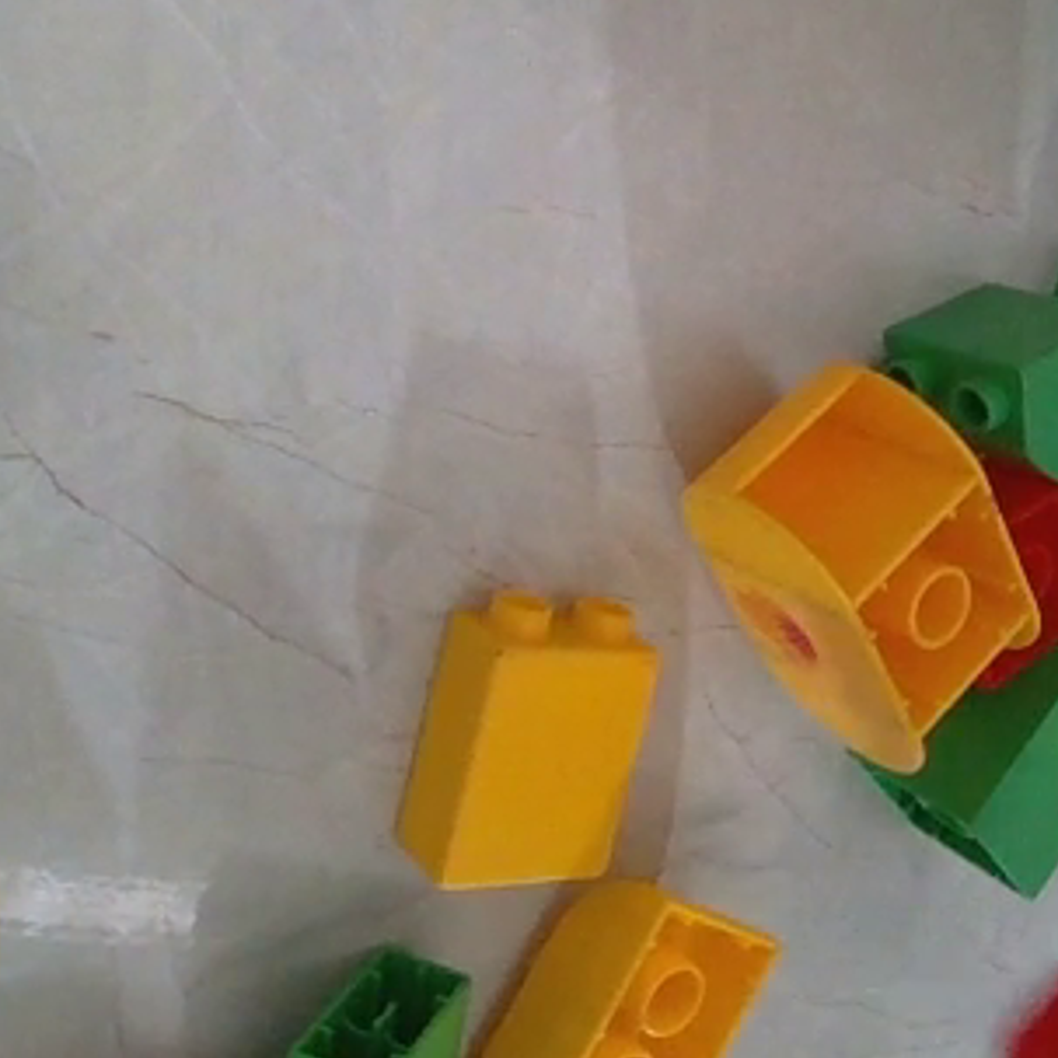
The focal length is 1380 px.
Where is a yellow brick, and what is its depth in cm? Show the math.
Pixel: (529, 735)
Edge pixels: (423, 720), (634, 768)
Span in the image = √((634 - 423)² + (768 - 720)²) = 216 px
True span ≈ 3.5 cm
Distance = focal length × true span / span in the image = 1380 × 3.5 / 216 = 22.4 cm
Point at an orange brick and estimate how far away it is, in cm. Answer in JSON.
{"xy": [605, 1049], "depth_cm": 22.2}
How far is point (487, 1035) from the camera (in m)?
0.232
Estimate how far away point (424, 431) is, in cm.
20.1
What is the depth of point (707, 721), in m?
0.246
